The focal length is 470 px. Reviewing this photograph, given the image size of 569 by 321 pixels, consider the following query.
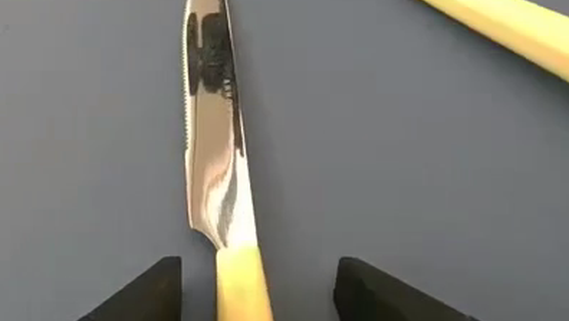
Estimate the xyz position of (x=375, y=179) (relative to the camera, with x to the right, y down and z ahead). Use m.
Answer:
(0.021, 0.005, 0.116)

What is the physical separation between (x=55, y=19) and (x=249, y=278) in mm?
99

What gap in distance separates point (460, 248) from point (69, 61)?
11.2 centimetres

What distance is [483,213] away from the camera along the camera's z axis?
4.51 inches

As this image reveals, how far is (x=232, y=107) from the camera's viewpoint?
118mm

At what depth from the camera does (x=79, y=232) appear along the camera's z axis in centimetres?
10.2

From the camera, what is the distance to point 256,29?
0.453 feet

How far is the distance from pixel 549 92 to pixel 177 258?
10.7cm

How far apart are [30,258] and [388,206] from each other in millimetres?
84

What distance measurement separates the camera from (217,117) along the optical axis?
0.12 metres

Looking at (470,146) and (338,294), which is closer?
(338,294)

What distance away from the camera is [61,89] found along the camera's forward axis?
0.398 feet

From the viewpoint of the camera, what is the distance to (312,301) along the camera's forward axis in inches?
3.93

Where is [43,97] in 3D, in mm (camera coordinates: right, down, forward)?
(-65, -17, 120)

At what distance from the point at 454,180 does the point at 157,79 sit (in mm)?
80

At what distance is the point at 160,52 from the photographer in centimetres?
13.1

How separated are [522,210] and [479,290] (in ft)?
0.08

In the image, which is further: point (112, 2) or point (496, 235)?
point (112, 2)

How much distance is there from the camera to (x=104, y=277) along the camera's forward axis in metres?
0.10

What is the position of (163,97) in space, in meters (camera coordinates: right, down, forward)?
(-0.033, -0.017, 0.123)
